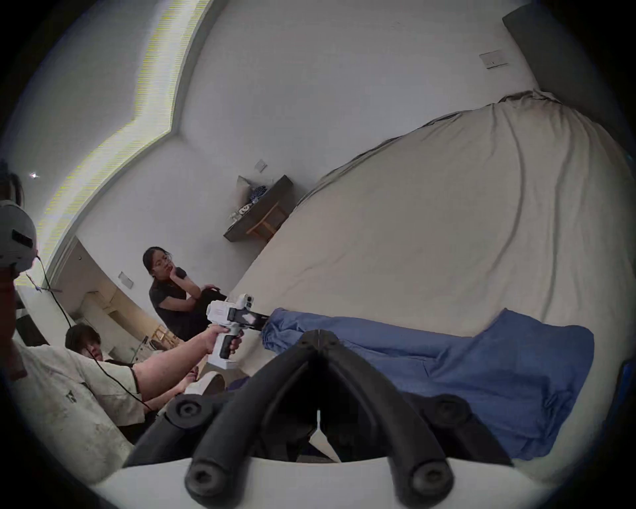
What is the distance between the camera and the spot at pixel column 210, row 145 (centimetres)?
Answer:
Roughly 184.2 centimetres.
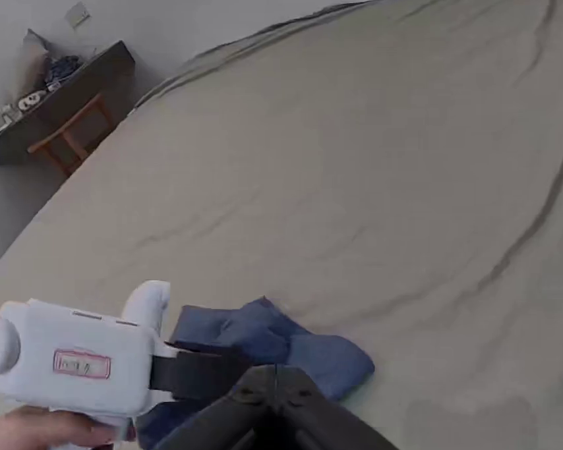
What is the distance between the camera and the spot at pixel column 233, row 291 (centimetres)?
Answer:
Roughly 46.2 centimetres.
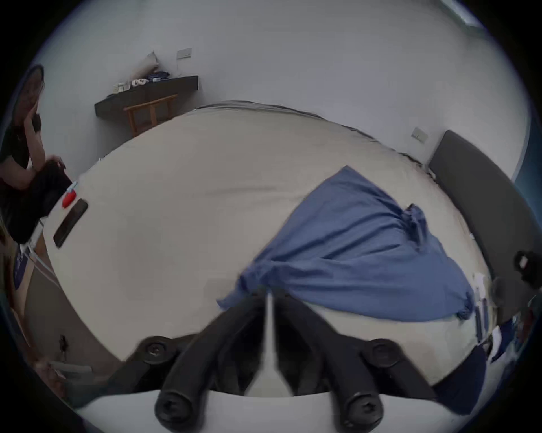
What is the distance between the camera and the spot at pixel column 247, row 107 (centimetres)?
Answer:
Roughly 93.0 centimetres.
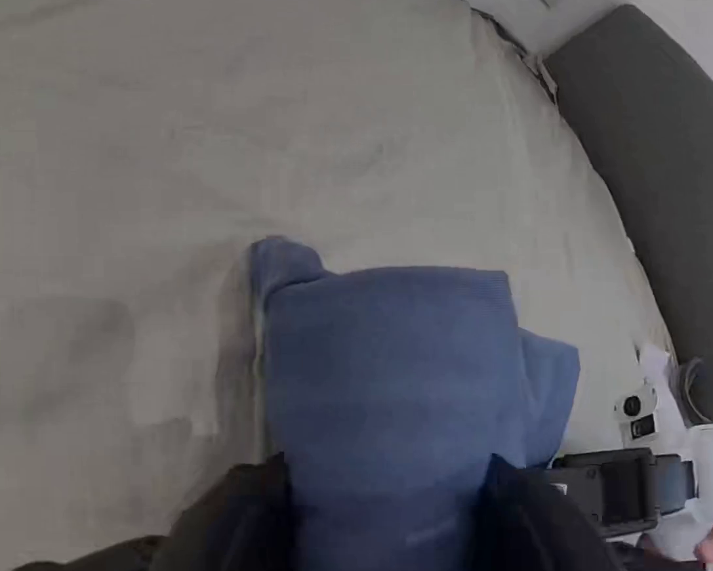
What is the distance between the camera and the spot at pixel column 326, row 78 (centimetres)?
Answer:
Roughly 24.3 centimetres.
